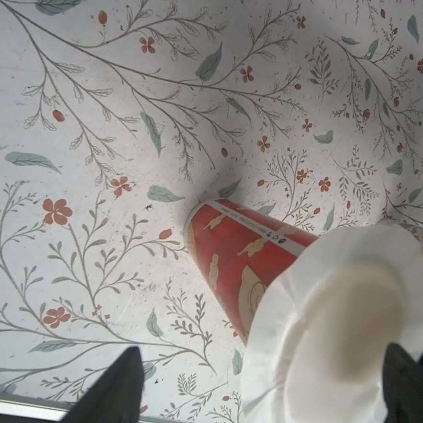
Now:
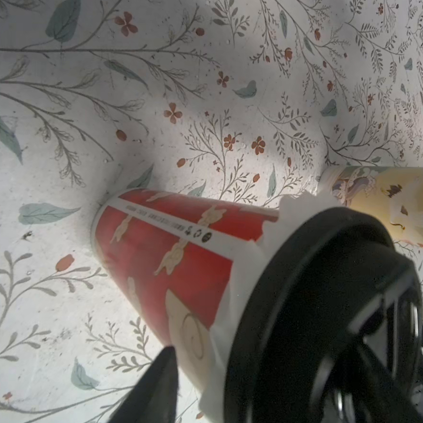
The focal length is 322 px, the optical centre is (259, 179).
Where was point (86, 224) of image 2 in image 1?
[186, 211]
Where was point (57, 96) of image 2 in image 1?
[191, 116]
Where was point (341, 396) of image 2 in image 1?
moved
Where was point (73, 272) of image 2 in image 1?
[168, 242]
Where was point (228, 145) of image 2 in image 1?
[299, 178]
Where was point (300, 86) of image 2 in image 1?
[371, 143]
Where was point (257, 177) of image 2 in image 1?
[317, 210]
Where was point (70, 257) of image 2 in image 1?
[170, 231]
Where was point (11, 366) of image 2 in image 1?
[115, 296]
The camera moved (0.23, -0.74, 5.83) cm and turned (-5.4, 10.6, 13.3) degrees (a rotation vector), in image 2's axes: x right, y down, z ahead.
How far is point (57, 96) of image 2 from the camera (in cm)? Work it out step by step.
Same point in image 1: (191, 116)
Lens distortion: small, but non-square pixels can throw off triangulation
Depth by eye ≈ 19.2 cm
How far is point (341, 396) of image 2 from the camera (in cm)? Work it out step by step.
Same point in image 1: it moved, so can't triangulate
Depth by eye ≈ 8.7 cm
